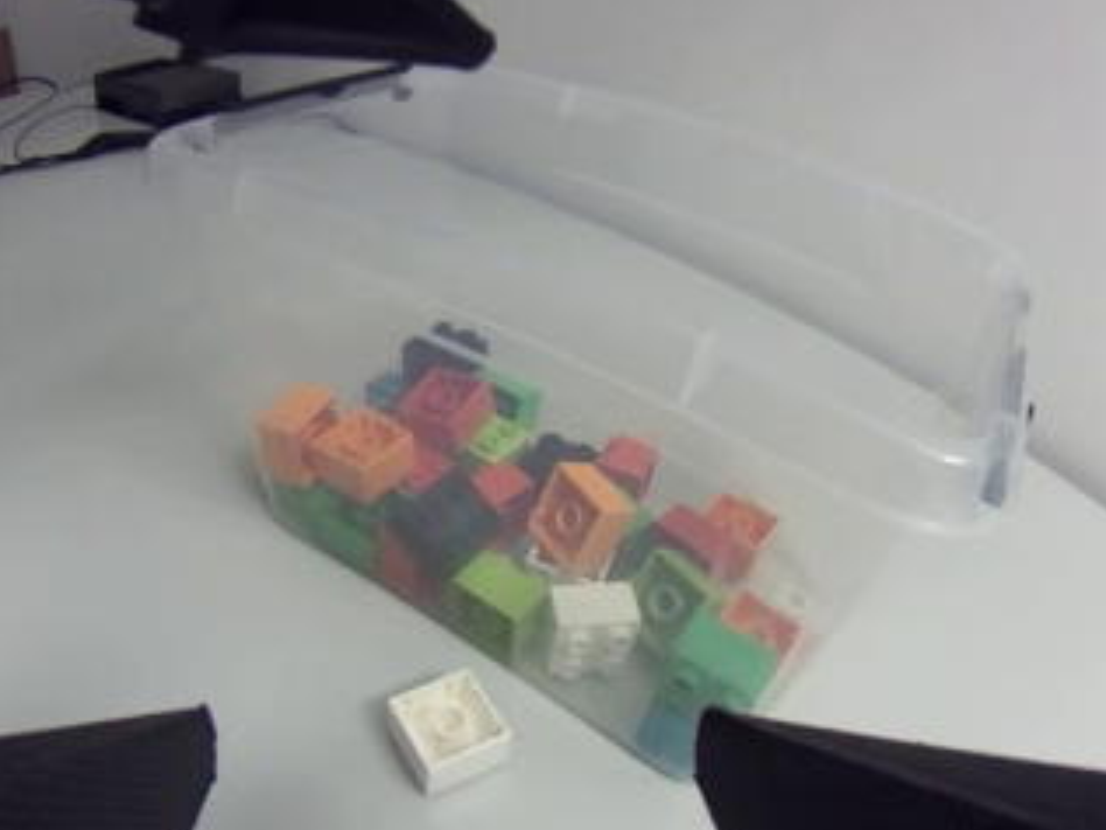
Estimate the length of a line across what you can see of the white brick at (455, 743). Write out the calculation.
Actual size ≈ 3.8 cm
Edges: (424, 681), (473, 778)
Apparent size = sqrt((473 - 424)^2 + (778 - 681)^2) = 109 px
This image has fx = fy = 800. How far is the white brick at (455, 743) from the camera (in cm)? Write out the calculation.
Distance = focal length * actual size / apparent size = 800 * 3.8 / 109 = 27.9 cm
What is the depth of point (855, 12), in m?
0.404
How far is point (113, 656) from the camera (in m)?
0.300
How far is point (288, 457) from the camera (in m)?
0.314
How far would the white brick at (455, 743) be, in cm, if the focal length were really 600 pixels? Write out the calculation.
Distance = focal length * actual size / apparent size = 600 * 3.8 / 109 = 20.9 cm
